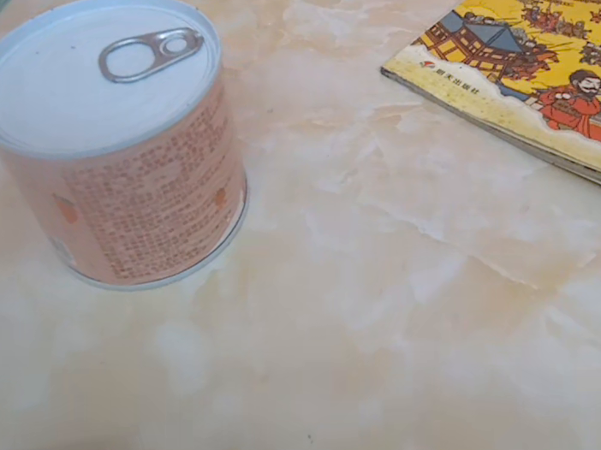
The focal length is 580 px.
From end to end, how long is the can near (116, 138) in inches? 3.7 inches
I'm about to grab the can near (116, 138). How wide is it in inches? 2.5 inches
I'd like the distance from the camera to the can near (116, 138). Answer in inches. 6.2 inches
